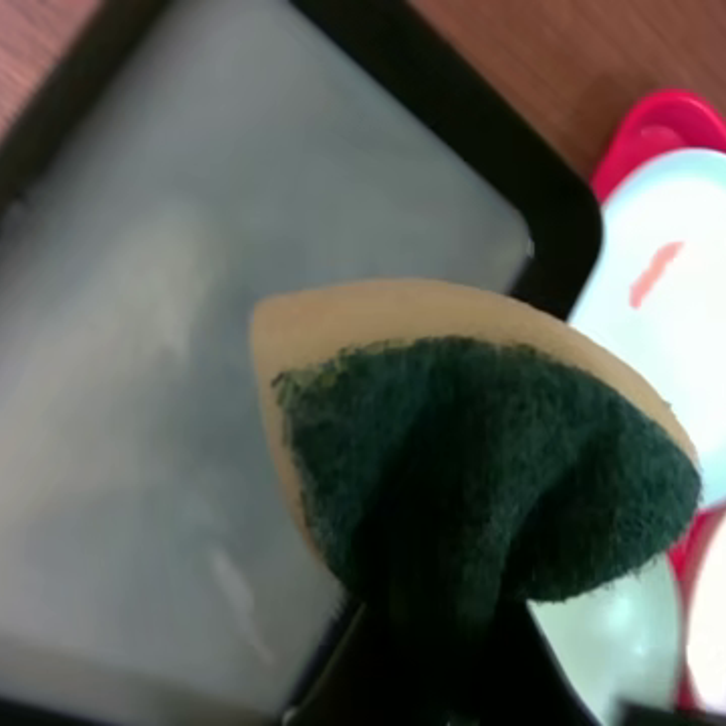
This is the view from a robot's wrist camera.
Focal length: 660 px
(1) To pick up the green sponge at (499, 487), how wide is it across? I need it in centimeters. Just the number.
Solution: 4.1
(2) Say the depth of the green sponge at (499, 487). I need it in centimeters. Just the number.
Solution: 7.7
